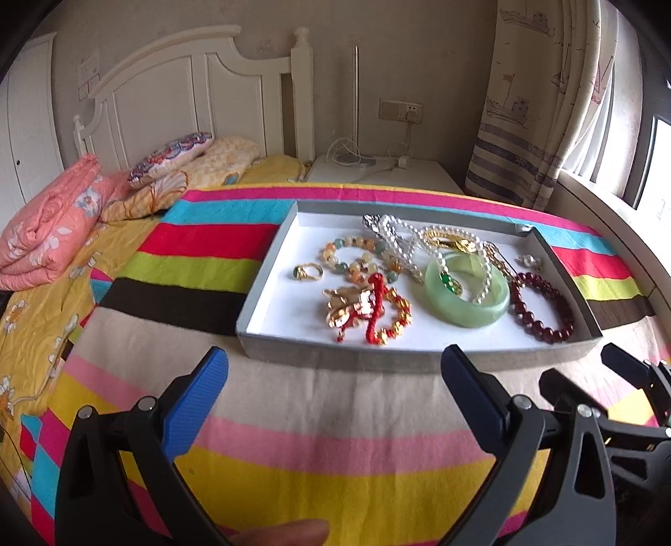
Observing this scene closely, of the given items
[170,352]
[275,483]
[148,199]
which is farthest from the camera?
[148,199]

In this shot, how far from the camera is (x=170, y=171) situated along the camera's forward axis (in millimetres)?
674

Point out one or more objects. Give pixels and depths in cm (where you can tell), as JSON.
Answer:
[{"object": "curtain", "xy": [541, 105]}, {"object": "white nightstand", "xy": [378, 172], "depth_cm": 81.2}, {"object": "dark red bead bracelet", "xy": [541, 309]}, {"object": "pastel bead bracelet", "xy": [355, 258]}, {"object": "grey tray", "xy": [269, 290], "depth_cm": 19.7}, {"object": "red-and-gold string bracelet", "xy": [371, 313]}]

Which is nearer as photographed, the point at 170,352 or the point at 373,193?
the point at 170,352

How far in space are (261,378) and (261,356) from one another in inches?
0.56

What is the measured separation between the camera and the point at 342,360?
148mm

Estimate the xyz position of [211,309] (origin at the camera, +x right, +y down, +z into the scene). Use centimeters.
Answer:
(-10.2, 2.7, 19.6)

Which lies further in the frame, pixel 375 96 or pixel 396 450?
pixel 375 96

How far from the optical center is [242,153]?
2.784ft

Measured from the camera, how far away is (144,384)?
0.140m

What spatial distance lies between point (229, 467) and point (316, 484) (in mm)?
50

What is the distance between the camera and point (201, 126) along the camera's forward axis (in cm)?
88.0

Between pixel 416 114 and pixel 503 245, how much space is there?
85.4cm

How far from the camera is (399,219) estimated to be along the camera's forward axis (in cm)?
26.4

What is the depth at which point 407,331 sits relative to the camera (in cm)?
17.9

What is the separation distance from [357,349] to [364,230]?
16.0cm

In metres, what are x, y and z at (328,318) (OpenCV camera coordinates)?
(-0.004, 0.027, 0.168)

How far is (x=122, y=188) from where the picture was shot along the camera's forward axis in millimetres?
741
